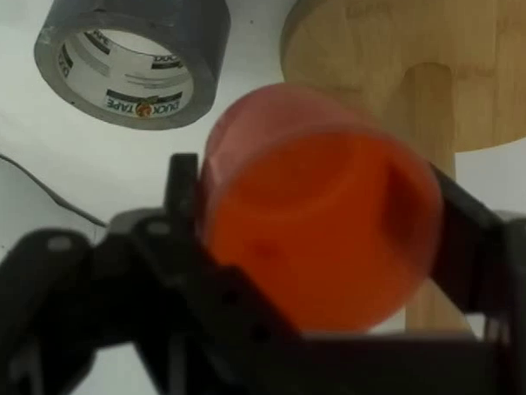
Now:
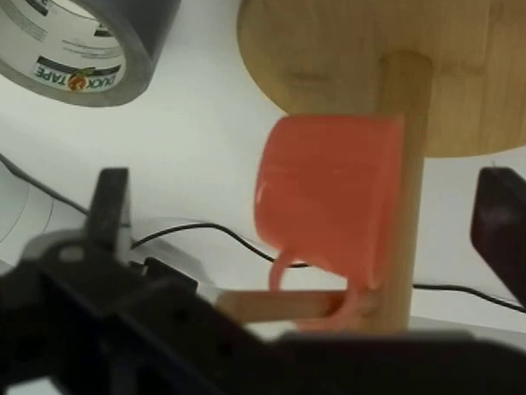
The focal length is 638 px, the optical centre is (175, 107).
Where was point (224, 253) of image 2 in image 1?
hidden
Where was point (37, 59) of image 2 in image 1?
[106, 92]
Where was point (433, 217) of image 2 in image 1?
hidden
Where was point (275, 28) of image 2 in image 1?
[316, 51]
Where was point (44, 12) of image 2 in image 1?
[107, 51]
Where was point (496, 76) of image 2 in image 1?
[505, 77]
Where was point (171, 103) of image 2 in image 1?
hidden
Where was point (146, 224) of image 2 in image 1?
hidden
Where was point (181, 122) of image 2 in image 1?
hidden
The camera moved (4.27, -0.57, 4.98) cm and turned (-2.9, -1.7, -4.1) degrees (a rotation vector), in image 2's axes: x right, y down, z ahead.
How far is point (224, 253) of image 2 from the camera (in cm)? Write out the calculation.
In image 1: hidden, so can't triangulate
Estimated depth ≈ 59.1 cm
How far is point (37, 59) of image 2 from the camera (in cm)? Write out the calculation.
In image 1: (106, 92)
Lens distortion: small
With the camera's turn undone = (106, 92) rotated by (2.9, 1.7, 4.1) degrees = (127, 56)
Shift in x = 127 − 37 = 90 px
Pixels from centre = 127 − 175 = -48 px
Depth = (focal length × move right − pixels from centre × move ahead) ÷ shift = (638 × 4.27 − (-48) × 4.98) ÷ 90 = (2724.26 − (-239.04)) ÷ 90 = 2963.3 ÷ 90 = 32.9 cm
